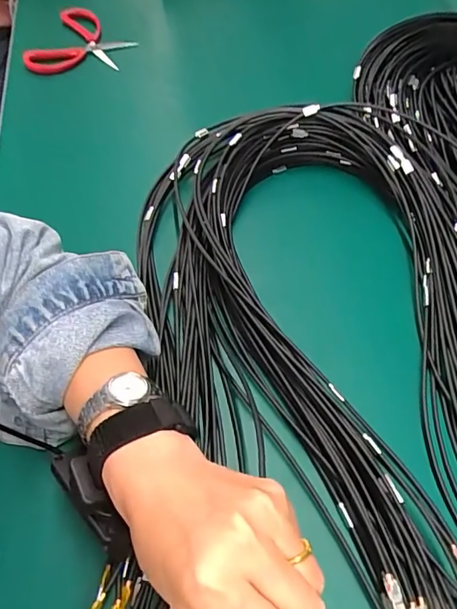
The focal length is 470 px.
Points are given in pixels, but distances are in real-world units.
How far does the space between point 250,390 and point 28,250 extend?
197 millimetres

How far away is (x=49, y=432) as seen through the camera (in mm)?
338

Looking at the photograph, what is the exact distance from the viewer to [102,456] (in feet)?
0.857

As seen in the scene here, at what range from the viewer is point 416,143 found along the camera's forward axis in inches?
19.75

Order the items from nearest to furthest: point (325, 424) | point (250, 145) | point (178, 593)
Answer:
point (178, 593) < point (325, 424) < point (250, 145)

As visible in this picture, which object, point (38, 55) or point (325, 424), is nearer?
point (325, 424)

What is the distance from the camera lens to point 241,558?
0.612 ft

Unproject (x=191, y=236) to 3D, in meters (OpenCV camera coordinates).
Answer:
(-0.034, -0.062, 0.434)

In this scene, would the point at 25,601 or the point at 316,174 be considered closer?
the point at 25,601

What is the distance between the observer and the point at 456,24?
573 millimetres

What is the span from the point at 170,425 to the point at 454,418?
0.234m

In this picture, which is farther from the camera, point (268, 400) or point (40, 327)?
point (268, 400)

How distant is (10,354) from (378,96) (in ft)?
1.549

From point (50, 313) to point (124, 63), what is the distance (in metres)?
0.502

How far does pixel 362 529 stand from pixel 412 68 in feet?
1.668

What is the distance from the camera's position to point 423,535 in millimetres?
317

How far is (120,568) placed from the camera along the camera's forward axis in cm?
30.1

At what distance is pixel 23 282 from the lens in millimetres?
327

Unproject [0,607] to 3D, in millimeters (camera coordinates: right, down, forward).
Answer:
(-147, 196, 304)

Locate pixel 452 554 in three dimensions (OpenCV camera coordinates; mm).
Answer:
(151, 169, 312)

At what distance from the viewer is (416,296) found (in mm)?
430

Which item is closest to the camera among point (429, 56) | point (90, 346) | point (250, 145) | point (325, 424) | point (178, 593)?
point (178, 593)

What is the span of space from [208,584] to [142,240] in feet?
1.114
